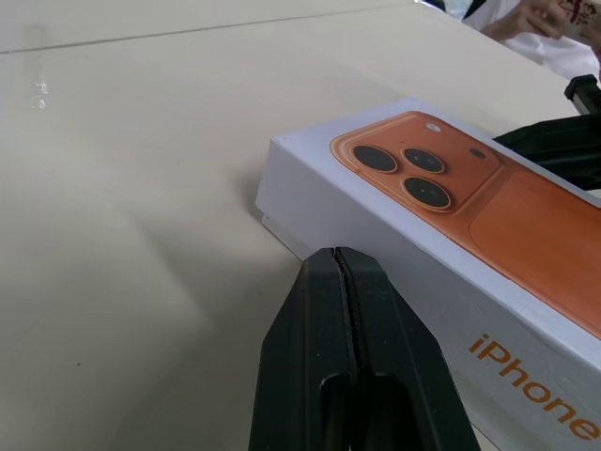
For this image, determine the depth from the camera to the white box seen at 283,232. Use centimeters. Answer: 11.7cm
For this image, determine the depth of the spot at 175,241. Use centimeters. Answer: 11.2cm
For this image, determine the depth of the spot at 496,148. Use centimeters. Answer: 15.4cm
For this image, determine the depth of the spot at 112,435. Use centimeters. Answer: 7.5cm
